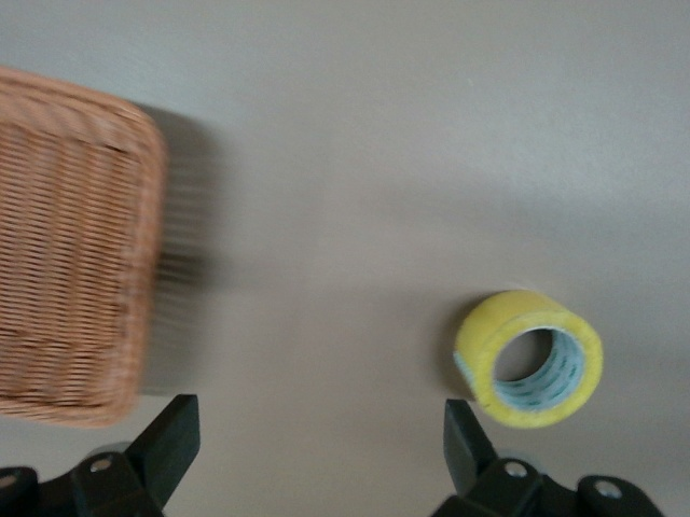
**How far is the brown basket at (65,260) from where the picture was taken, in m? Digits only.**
0.339

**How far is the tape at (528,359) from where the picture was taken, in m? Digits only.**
0.397

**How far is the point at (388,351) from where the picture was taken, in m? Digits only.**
0.384

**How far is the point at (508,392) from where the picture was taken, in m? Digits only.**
0.381

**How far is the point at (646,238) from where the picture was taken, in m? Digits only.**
0.372

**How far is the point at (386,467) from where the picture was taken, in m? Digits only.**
0.414

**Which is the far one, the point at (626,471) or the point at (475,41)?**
point at (626,471)

